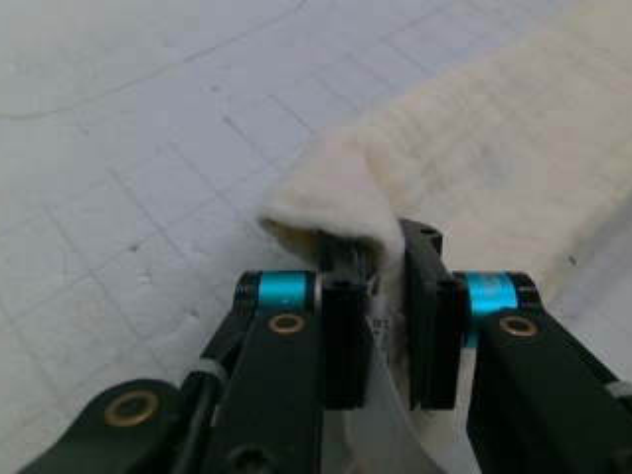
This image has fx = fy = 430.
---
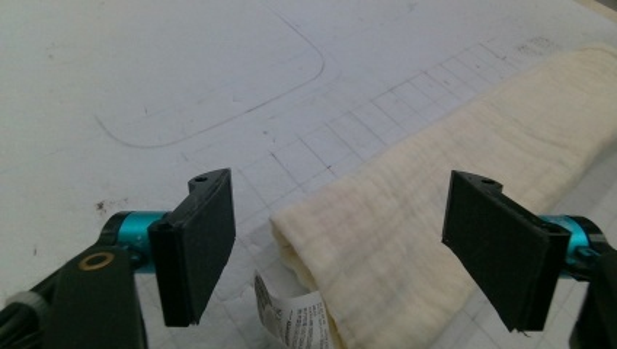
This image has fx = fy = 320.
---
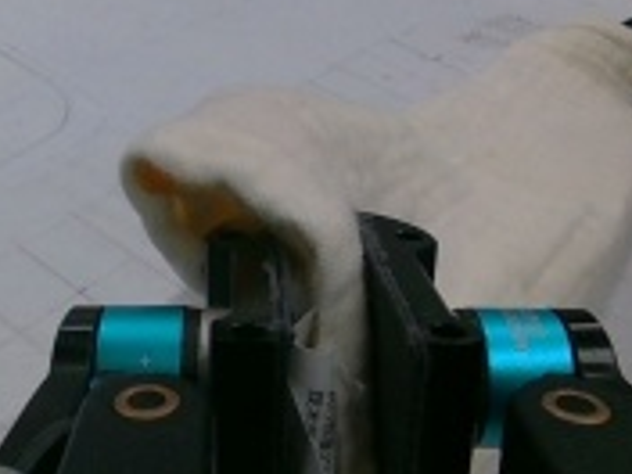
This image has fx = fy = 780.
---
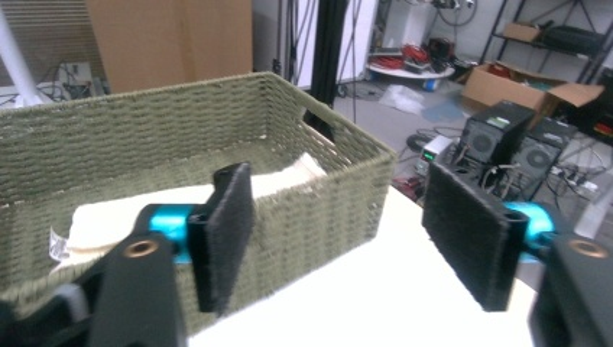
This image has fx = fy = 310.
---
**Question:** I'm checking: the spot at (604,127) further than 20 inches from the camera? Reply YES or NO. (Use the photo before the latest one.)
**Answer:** NO.

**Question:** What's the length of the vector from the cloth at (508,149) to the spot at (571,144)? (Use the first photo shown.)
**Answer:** 0.8 inches.

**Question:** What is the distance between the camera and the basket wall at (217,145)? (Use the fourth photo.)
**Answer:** 19.2 inches.

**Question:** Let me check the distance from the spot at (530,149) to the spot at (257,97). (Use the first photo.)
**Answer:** 3.6 inches.

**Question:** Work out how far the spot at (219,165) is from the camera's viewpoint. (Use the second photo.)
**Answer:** 6.2 inches.

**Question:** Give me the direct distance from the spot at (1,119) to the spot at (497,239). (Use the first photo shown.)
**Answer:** 6.0 inches.

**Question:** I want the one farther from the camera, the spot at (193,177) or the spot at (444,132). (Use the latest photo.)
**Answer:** The spot at (444,132).

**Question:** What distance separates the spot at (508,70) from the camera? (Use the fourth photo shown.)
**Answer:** 92.0 inches.

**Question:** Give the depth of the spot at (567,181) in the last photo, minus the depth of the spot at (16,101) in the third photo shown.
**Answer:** 54.6 inches.

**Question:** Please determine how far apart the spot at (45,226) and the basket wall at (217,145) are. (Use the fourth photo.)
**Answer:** 9.1 inches.

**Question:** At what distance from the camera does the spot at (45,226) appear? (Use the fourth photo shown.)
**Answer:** 13.7 inches.

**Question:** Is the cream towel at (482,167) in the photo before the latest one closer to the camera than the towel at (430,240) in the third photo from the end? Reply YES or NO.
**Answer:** NO.

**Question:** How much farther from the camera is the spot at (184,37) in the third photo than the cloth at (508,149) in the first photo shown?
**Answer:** 7.0 inches.

